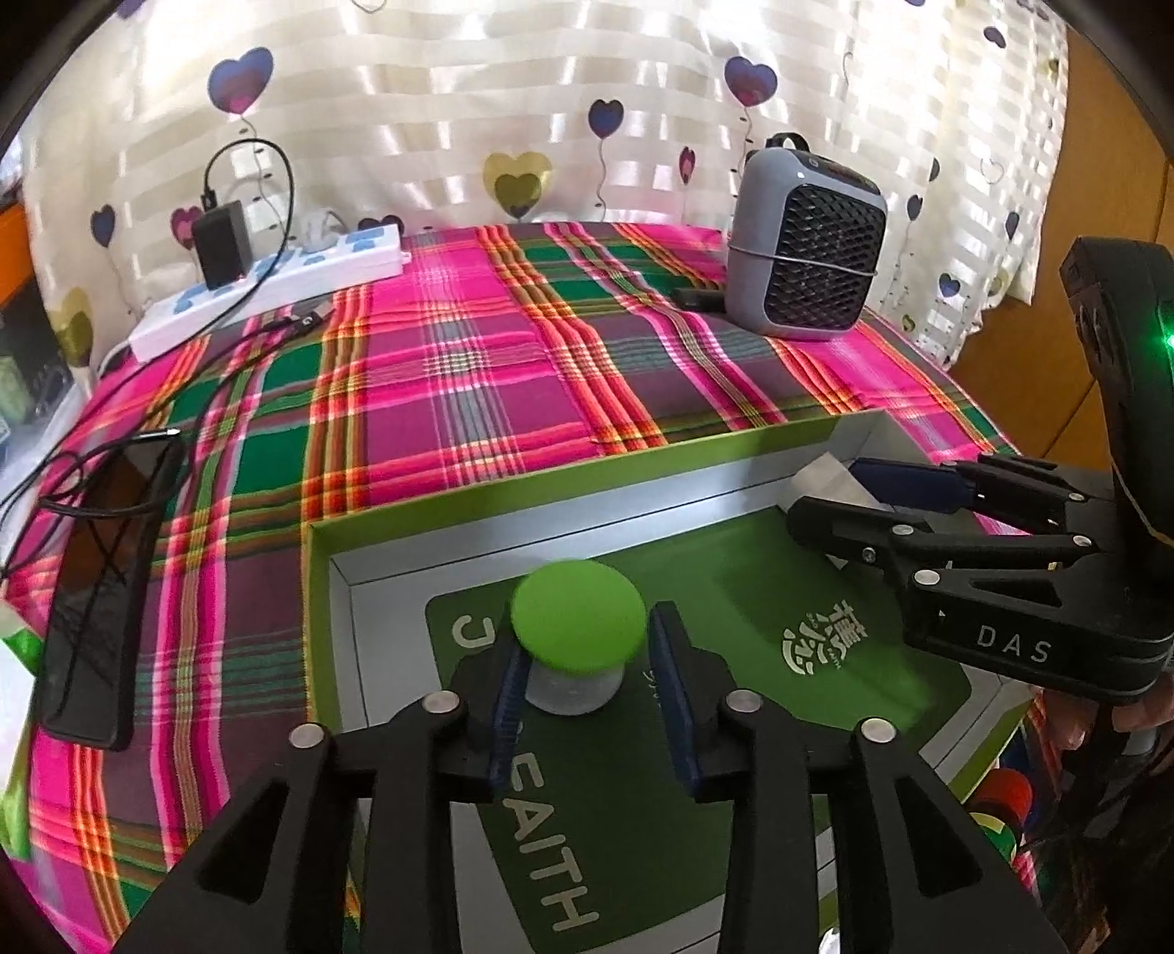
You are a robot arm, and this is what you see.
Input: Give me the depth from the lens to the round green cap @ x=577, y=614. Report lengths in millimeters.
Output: 107
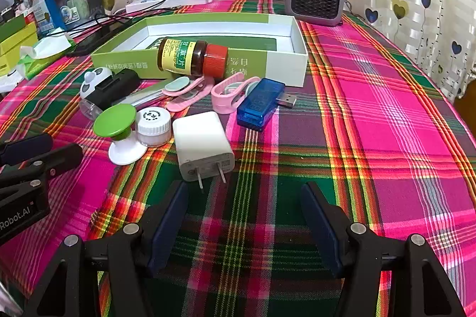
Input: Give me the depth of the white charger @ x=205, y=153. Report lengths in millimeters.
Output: 121
